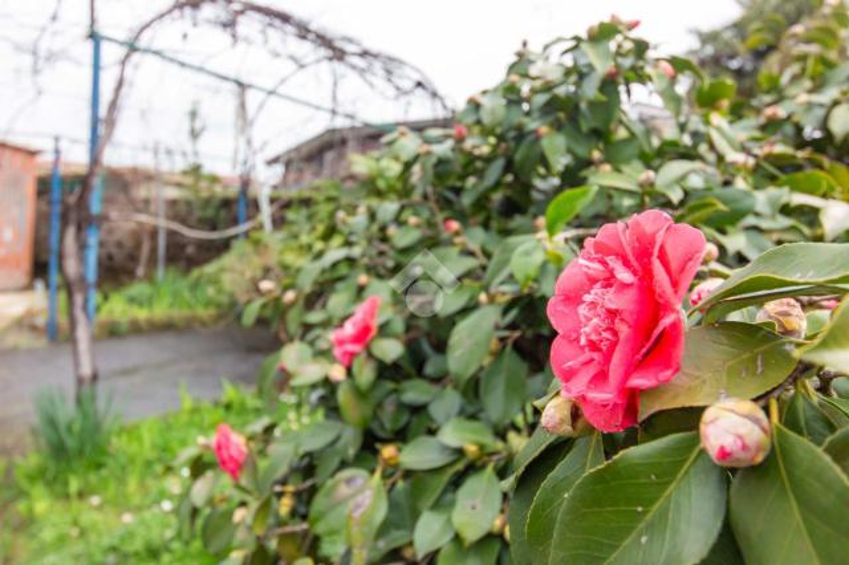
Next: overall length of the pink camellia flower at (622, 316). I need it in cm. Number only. 9.2
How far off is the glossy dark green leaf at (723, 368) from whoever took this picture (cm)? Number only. 33.9
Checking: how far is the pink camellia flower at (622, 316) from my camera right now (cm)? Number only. 33.9
